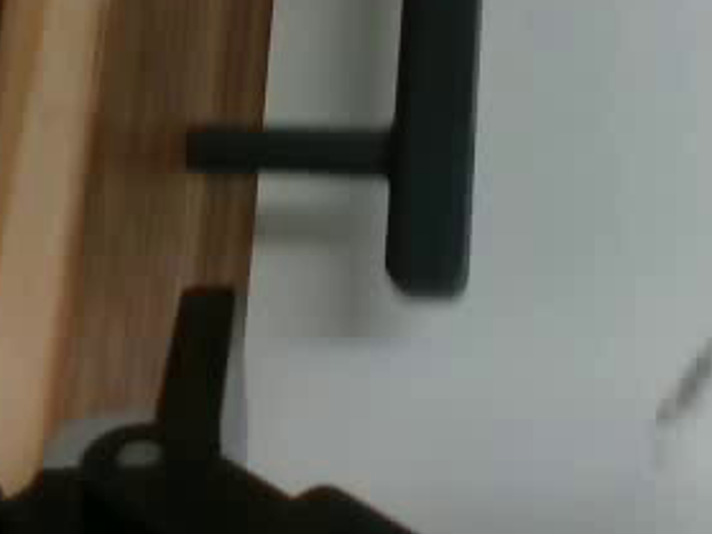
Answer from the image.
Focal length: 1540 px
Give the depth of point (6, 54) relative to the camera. ~24.0 cm.
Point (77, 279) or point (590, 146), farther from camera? Point (590, 146).
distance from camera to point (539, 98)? ~35.4 cm.
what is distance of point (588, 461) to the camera ~33.5 cm.
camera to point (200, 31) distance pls ~30.7 cm.
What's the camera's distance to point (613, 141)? ~34.9 cm.
